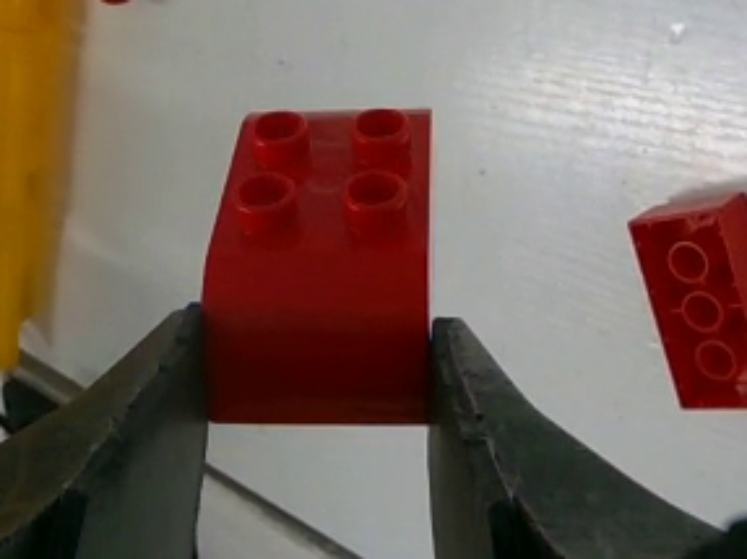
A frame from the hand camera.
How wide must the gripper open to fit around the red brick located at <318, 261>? It measures about 3.1 cm.
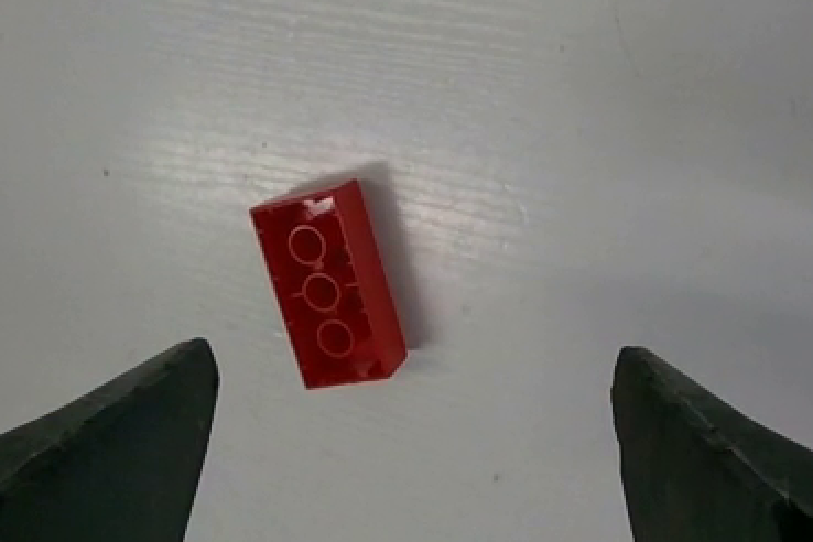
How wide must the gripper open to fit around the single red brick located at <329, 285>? It measures about 3.7 cm.
